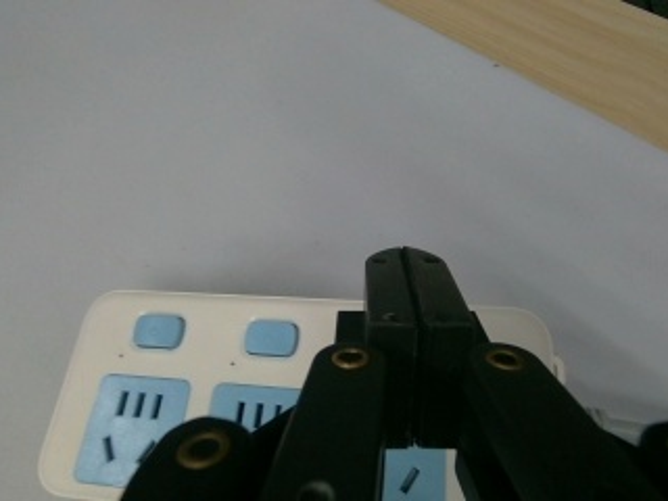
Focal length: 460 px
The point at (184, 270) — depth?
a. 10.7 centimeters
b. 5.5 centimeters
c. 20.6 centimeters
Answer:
c
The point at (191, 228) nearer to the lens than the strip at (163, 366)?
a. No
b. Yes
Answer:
a
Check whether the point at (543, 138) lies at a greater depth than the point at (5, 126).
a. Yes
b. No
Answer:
b
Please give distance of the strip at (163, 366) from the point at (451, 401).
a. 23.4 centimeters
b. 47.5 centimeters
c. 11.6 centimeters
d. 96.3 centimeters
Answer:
c
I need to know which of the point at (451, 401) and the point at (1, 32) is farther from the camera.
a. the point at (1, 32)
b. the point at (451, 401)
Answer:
a
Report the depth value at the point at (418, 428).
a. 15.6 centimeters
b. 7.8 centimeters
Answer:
b
